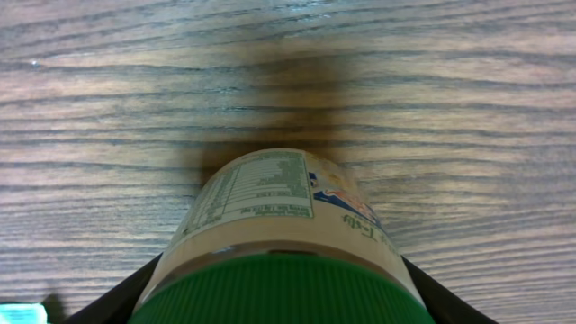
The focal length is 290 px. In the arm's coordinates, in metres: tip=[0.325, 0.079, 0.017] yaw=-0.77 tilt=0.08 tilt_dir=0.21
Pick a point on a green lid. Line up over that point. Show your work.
Green lid: at (263, 288)
Where the gripper would land: (282, 224)
Error right in the picture ~ -0.005 m
Error up in the picture ~ 0.027 m, after correcting for the viewing angle (in raw pixels, the point is below the landing spot)
Picture right, in the arm's axes = (cos(yaw), sin(yaw)) = (cos(-0.77), sin(-0.77)) = (0.718, -0.696)
Picture up, in the arm's axes = (-sin(yaw), cos(yaw)) = (0.696, 0.718)
Move = error right * picture right + error up * picture up = -0.005 * (0.718, -0.696) + 0.027 * (0.696, 0.718) = (0.015, 0.023) m
Target = tip + move = (0.325, 0.079) + (0.015, 0.023) = (0.340, 0.102) m
Length of the move = sqrt(0.015**2 + 0.023**2) = 0.027 m
Lined up before the move (within 0.02 m)? 0.027 >= 0.02, so no
